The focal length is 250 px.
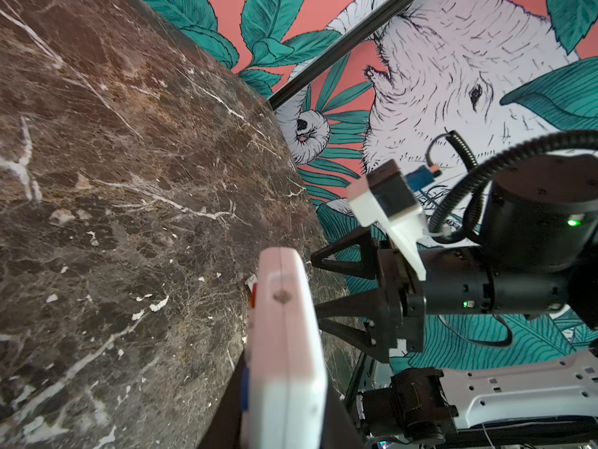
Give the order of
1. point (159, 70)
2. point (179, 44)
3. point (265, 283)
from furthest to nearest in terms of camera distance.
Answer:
point (179, 44) > point (159, 70) > point (265, 283)

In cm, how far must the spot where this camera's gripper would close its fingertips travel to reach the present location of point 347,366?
48.5

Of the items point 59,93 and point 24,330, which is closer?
point 24,330

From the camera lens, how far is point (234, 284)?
1.063 feet

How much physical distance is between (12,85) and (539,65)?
911 mm

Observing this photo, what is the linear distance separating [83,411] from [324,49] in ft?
2.916

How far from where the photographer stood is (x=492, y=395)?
15.17 inches

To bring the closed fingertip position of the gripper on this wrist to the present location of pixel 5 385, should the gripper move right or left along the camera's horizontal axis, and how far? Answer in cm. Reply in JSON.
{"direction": "left", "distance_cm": 15.5}

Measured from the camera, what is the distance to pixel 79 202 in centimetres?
19.6

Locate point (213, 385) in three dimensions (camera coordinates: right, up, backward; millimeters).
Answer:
(-84, -146, -243)

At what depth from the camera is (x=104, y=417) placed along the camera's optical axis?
16.2 centimetres

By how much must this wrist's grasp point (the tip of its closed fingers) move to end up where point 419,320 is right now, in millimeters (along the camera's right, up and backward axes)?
(105, -24, -119)

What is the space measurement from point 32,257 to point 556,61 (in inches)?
36.77

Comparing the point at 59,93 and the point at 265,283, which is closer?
the point at 265,283

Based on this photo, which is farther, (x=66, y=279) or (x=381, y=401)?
(x=381, y=401)

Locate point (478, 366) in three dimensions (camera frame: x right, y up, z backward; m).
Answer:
(0.445, -0.330, -0.682)

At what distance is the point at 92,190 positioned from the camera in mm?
209

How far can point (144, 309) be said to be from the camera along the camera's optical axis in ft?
0.691

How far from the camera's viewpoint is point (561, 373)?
0.372 m

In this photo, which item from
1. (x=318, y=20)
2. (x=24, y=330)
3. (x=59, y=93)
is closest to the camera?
(x=24, y=330)

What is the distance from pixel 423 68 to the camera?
69.7cm

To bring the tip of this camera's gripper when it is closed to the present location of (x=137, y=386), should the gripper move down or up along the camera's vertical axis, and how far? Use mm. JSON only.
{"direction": "down", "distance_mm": 68}

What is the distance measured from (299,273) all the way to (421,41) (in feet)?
2.786

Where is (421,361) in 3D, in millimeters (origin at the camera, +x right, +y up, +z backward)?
(331, -349, -732)

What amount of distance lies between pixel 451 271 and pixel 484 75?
64.7 cm

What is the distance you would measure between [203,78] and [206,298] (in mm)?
403

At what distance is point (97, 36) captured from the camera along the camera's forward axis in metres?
0.278
